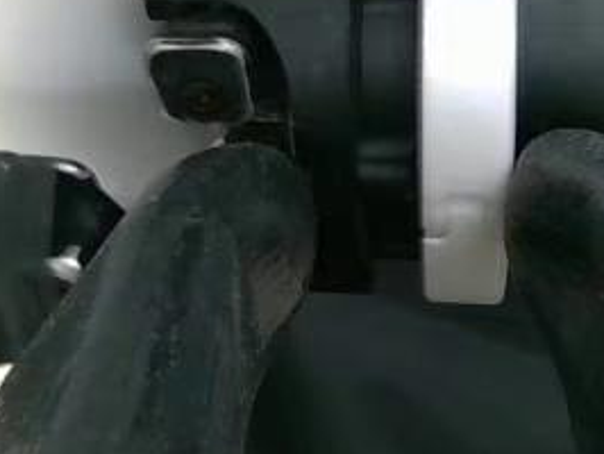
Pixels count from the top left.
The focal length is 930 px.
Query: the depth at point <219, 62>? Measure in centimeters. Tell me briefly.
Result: 10.5 centimetres or so.
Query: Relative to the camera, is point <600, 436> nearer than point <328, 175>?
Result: yes
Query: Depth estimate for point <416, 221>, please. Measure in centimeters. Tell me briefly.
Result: Its depth is about 10.9 centimetres.
